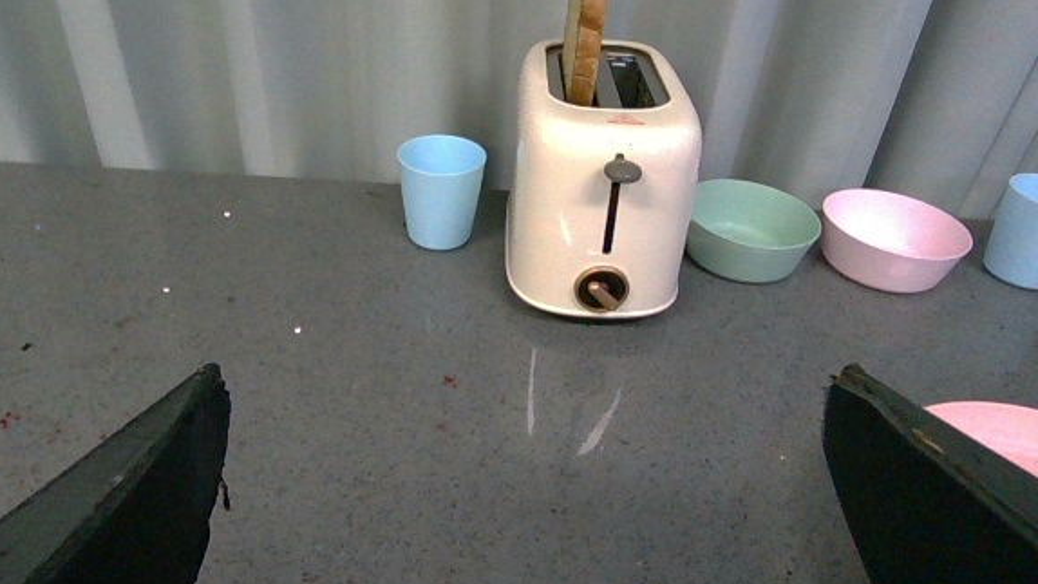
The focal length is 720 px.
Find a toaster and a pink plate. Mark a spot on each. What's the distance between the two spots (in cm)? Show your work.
Toaster: at (606, 170), depth ≈ 46.1 cm
Pink plate: at (999, 427), depth ≈ 43.4 cm
Gap in the image plane ≈ 28.2 cm
Depth gap = 46.1 - 43.4 = 2.7 cm
Straight-line distance = sqrt(gap in the image plane^2 + depth gap^2) = sqrt(28.2^2 + 2.7^2) = 28.3 cm
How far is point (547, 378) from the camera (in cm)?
50.5
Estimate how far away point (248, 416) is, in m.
0.47
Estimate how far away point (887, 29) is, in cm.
60.4
